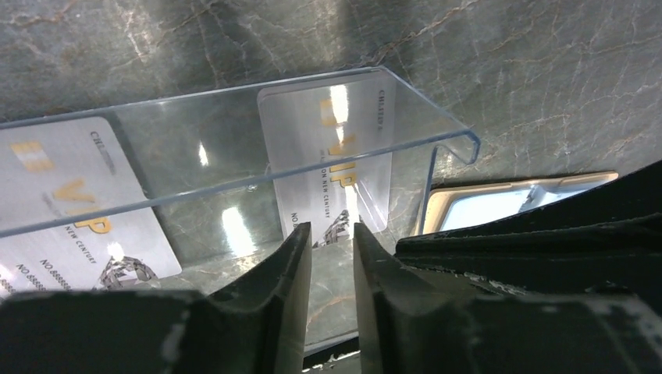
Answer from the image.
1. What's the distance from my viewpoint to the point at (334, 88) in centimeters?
14.1
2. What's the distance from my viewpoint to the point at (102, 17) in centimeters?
10.5
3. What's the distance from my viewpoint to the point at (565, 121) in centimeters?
19.5
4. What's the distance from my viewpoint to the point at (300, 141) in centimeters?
15.0
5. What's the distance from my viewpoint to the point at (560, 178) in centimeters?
22.4
